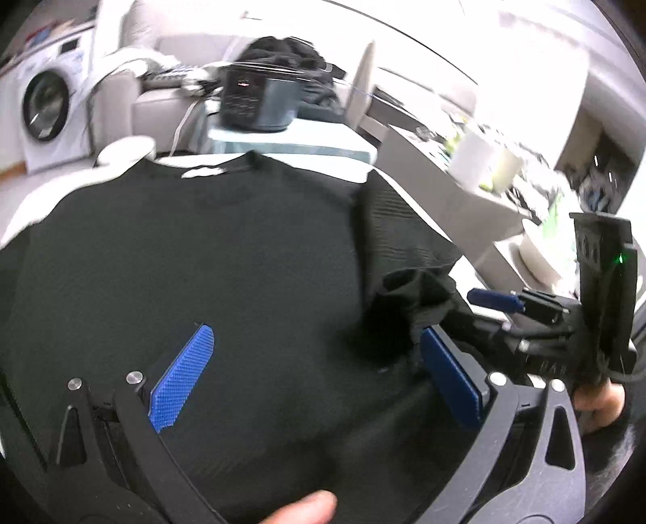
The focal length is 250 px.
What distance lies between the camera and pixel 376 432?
12.6 centimetres

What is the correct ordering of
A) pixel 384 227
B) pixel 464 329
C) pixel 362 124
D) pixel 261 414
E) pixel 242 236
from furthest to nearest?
1. pixel 362 124
2. pixel 384 227
3. pixel 242 236
4. pixel 464 329
5. pixel 261 414

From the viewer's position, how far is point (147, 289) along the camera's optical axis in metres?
0.159

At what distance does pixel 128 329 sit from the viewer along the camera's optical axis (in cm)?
13.2

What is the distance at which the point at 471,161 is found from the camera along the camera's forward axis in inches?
16.29

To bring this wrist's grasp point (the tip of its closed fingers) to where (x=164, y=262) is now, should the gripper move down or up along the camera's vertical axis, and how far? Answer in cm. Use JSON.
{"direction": "up", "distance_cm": 2.8}

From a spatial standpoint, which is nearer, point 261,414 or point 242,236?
point 261,414

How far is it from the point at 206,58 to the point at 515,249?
2061mm

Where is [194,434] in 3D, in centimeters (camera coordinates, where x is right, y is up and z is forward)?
(-7.1, -10.5, 10.3)

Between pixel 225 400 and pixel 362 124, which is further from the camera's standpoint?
pixel 362 124

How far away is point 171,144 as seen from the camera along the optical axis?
1.070 metres

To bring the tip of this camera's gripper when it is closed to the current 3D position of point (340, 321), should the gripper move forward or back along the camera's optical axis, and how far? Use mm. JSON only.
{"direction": "forward", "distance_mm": 55}

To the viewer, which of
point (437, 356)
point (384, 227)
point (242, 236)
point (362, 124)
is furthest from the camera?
point (362, 124)

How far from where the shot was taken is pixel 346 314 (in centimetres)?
19.1

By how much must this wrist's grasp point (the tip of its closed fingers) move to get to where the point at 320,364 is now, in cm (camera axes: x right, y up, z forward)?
(0.3, -3.9, 2.4)

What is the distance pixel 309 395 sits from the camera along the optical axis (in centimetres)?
13.8

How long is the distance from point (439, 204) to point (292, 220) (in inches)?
15.38

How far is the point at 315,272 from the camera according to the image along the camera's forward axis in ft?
0.707

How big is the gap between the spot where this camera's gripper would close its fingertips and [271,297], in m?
0.065

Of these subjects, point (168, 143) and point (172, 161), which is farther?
point (168, 143)

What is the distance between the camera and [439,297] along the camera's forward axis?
183mm

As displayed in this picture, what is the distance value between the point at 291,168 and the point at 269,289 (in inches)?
8.72

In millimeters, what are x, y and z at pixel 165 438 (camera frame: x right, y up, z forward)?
(-88, -108, 94)

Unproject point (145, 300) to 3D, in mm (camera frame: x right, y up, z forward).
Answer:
(-128, -34, 152)

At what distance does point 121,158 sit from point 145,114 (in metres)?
0.348

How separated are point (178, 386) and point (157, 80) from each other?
1.572 m

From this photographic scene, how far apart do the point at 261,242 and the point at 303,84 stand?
27.03 inches
